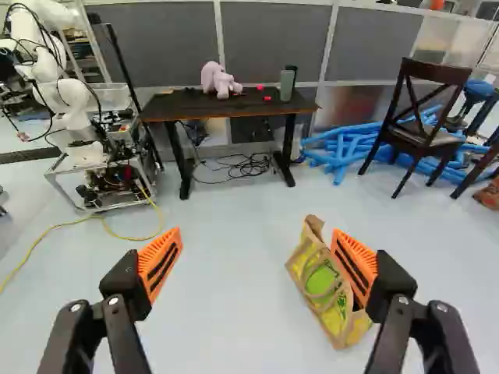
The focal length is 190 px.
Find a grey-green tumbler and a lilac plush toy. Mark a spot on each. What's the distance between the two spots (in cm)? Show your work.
Grey-green tumbler: at (288, 82), depth: about 119.6 cm
Lilac plush toy: at (220, 80), depth: about 126.8 cm
Gap across the image: about 45.4 cm
Depth gap = 126.8 - 119.6 = 7.2 cm
Straight-line distance = sqrt(gap across the image^2 + depth gap^2) = sqrt(45.4^2 + 7.2^2) = 46.0 cm
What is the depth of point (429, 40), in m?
1.477
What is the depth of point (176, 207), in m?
1.405
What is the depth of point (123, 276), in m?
0.118
